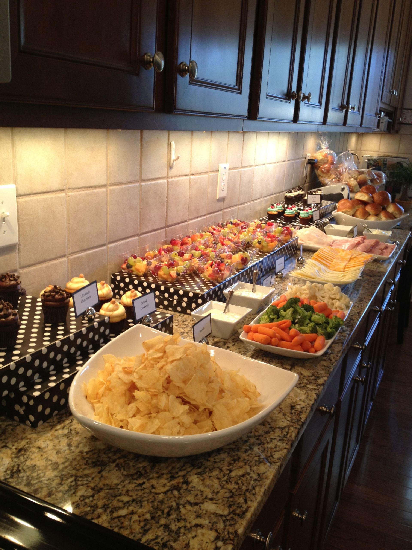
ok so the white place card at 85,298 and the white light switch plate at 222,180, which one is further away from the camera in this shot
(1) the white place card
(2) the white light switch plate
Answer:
2
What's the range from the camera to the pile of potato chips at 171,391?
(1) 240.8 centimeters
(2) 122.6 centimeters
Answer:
2
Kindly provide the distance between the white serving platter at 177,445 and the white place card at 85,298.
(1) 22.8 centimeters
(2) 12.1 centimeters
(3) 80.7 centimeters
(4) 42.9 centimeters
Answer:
4
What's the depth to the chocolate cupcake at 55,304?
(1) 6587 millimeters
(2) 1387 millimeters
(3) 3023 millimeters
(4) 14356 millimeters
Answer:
2
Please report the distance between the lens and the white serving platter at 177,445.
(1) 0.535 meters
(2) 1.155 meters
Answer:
2
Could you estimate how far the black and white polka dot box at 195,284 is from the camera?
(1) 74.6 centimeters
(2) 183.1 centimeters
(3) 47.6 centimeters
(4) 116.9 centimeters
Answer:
2
